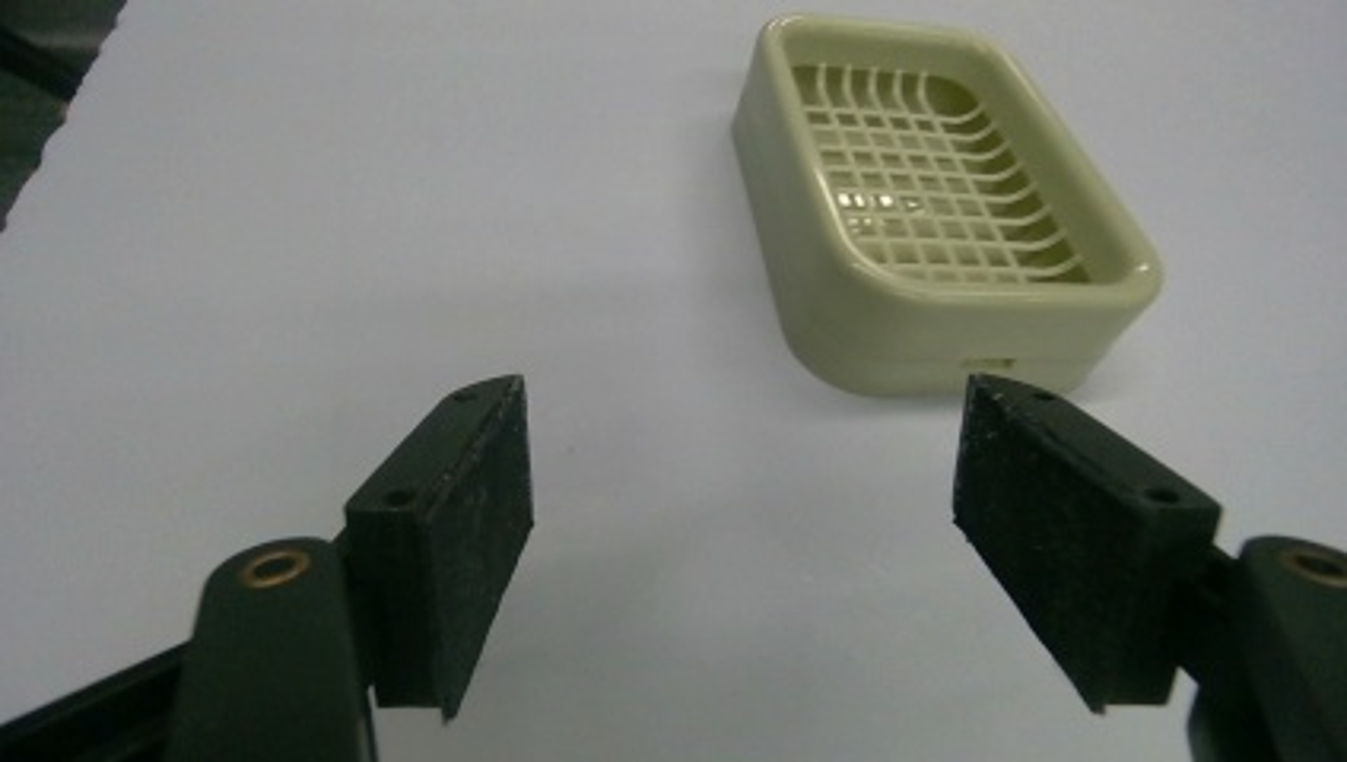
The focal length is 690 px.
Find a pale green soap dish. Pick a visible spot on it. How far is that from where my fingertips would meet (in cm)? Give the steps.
Where the fingertips would meet: at (732, 427), depth: about 11.4 cm
Pale green soap dish: at (961, 258), depth: about 18.5 cm
Forward = object depth - fingertip depth = 18.5 - 11.4 = 7.1 cm
Right of the fingertips: about 6.8 cm
Down from the fingertips: about -4.1 cm
Straight-line distance = sqrt(forward^2 + right^2 + down^2) = sqrt(7.1^2 + 6.8^2 + (-4.1)^2) = 10.7 cm
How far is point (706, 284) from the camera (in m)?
0.184
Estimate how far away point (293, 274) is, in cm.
16.8
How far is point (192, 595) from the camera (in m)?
0.122
